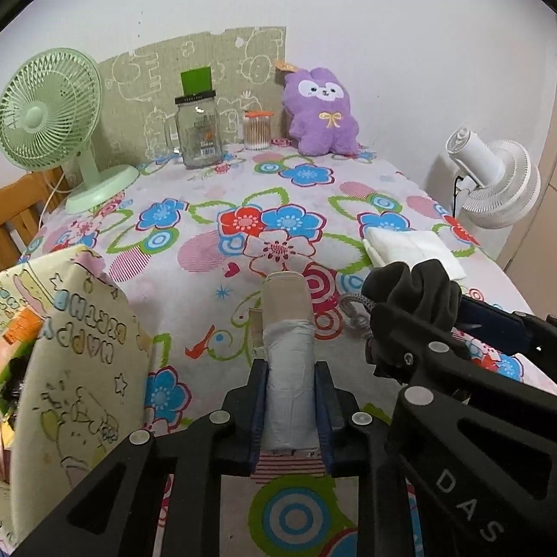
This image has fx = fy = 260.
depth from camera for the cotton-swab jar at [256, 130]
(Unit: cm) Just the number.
43.5
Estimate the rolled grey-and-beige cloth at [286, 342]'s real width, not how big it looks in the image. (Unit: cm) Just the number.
2.1
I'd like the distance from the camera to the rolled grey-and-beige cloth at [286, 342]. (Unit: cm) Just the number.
11.9
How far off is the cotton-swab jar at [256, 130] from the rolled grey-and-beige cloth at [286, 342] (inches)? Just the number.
18.6
